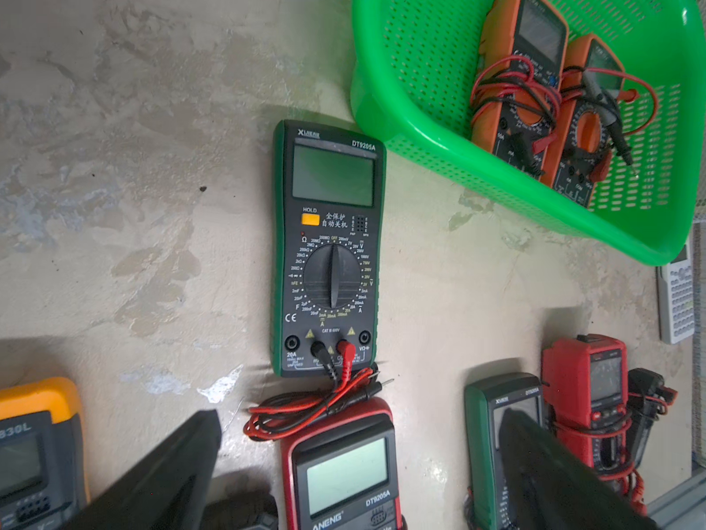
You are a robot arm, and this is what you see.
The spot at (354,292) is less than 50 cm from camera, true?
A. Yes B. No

A.

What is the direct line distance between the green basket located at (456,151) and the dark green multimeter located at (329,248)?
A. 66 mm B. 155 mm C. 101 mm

C.

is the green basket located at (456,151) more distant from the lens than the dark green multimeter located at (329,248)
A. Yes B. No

B.

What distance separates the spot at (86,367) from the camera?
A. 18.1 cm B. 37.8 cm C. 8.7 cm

A.

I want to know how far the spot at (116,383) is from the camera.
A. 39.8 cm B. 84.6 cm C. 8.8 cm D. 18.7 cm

D.

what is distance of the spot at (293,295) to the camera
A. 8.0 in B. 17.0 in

A.

